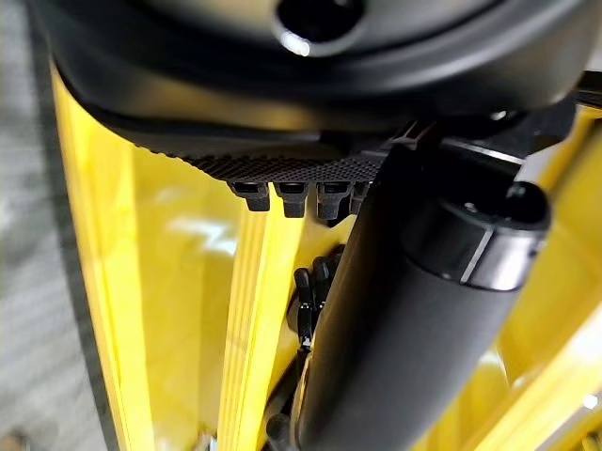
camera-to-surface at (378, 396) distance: 0.078 meters
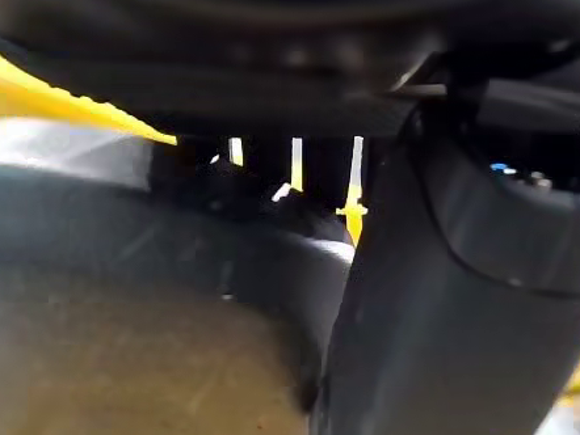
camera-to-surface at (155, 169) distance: 0.085 meters
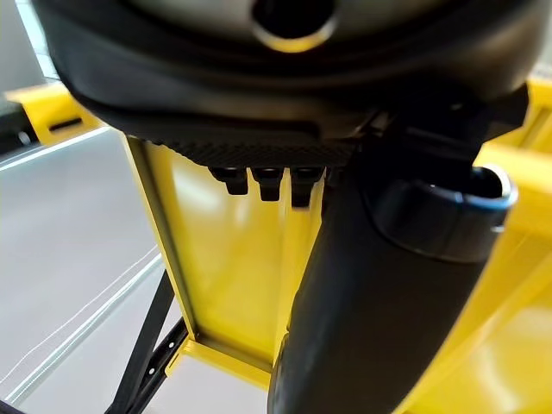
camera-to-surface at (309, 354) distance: 0.076 meters
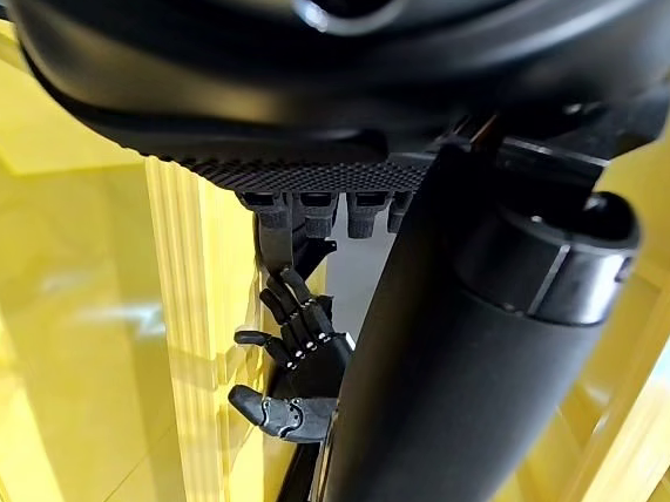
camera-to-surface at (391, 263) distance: 0.073 meters
